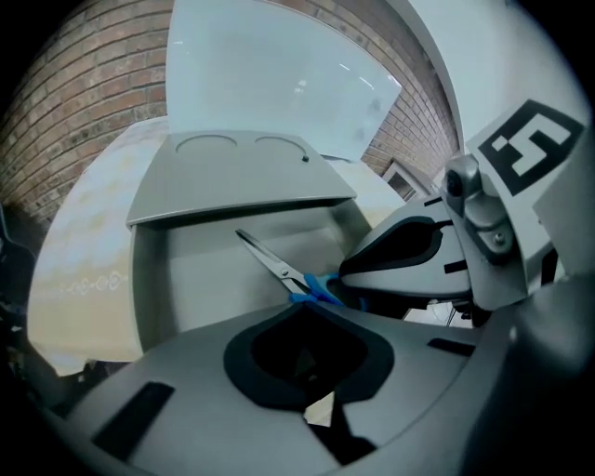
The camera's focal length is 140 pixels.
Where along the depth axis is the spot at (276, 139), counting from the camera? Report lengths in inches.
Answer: about 8.3in
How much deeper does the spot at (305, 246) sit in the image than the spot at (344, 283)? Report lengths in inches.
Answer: about 1.5in
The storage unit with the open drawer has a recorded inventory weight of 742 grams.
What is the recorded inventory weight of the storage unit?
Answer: The recorded inventory weight of the storage unit is 742 grams.
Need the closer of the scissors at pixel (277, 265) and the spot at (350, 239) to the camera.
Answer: the scissors at pixel (277, 265)
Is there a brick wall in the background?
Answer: Yes, there is.
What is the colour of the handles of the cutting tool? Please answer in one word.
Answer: Blue
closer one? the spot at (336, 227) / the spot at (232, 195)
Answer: the spot at (232, 195)
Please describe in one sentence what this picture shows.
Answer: A wrist-mounted or hand-held gripper is positioned over an open grey drawer holding a pair of scissors, with a brick wall and a pale panel in the background.
